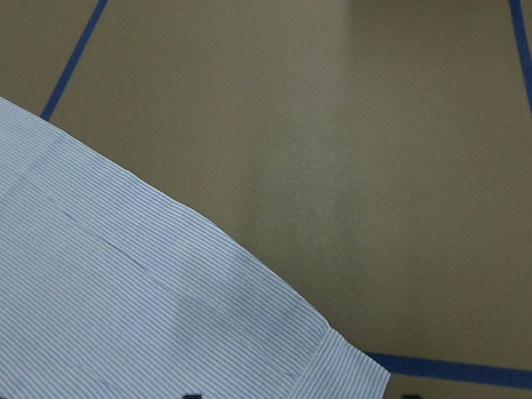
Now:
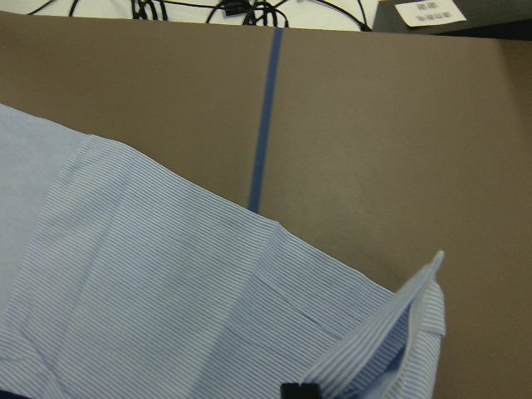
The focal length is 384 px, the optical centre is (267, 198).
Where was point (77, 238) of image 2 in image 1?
out of view
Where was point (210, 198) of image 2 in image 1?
out of view
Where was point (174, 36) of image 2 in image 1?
out of view
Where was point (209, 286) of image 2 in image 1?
out of view
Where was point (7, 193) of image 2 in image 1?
out of view
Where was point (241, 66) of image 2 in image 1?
out of view
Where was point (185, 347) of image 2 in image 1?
out of view
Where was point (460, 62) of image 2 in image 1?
out of view
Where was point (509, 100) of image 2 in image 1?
out of view
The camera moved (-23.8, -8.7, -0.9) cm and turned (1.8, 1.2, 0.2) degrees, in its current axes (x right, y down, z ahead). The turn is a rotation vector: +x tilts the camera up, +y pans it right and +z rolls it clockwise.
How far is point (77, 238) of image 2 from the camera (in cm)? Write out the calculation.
In image 1: out of view, so can't triangulate
Depth by eye ≈ 33.1 cm
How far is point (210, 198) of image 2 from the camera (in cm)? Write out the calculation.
In image 1: out of view, so can't triangulate
Depth by eye ≈ 35.0 cm
